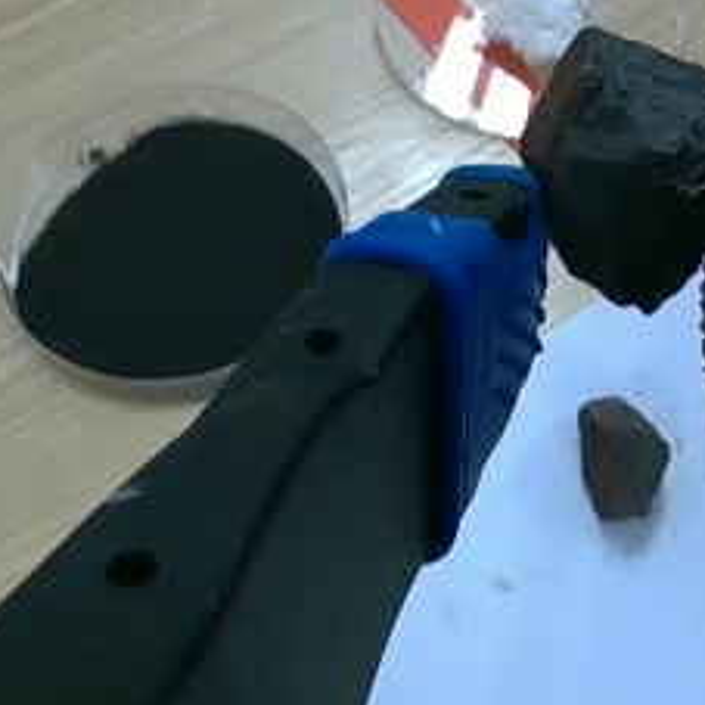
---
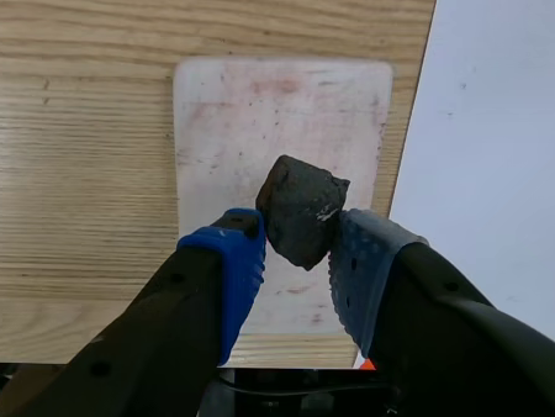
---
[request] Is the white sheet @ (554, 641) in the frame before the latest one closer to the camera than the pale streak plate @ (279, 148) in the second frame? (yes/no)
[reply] no
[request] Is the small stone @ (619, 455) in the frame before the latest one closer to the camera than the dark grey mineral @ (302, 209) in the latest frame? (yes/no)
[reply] no
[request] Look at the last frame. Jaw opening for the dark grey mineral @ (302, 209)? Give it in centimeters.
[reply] about 2.5 centimeters
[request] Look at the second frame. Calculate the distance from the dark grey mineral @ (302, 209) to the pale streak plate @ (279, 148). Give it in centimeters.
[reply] about 2.1 centimeters
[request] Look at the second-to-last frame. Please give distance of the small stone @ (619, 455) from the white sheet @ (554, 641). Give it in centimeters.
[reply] about 4.2 centimeters
